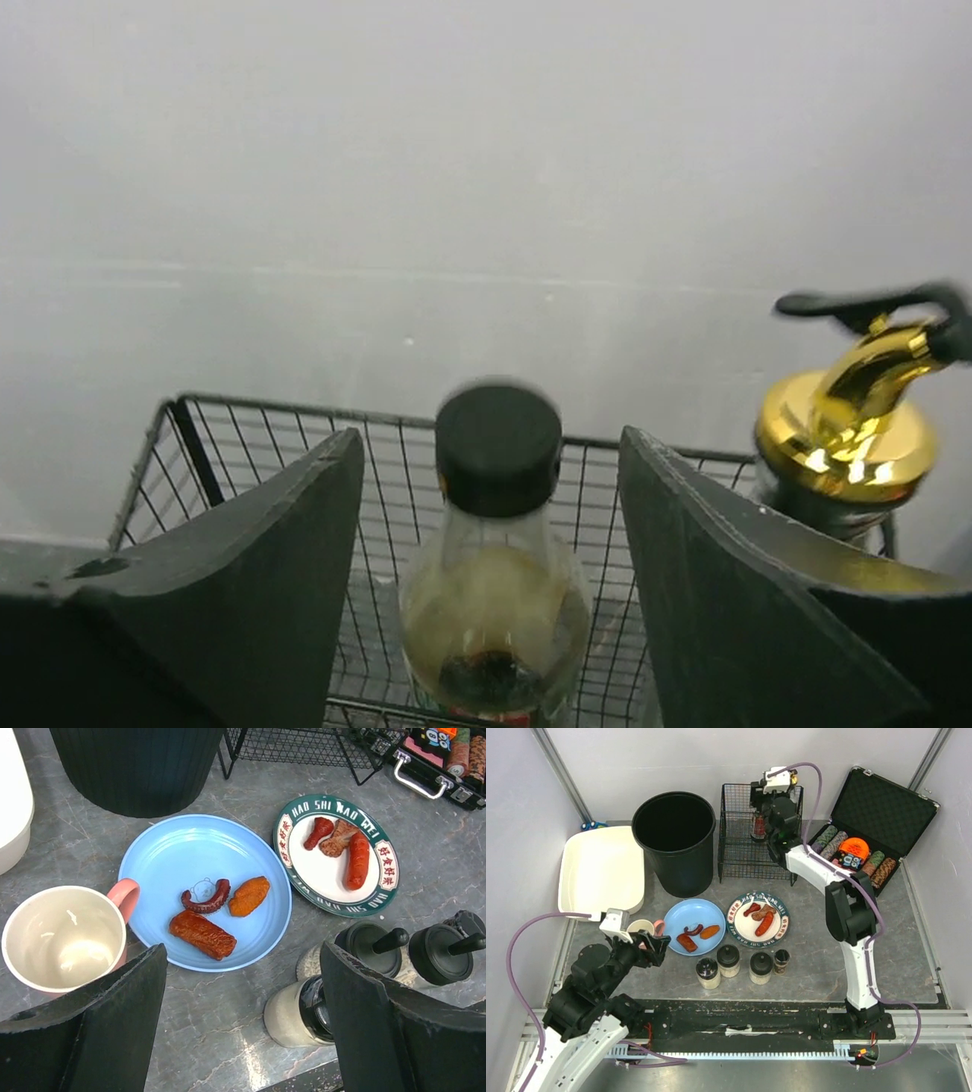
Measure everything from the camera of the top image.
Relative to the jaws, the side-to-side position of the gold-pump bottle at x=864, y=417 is 0.074 m right.
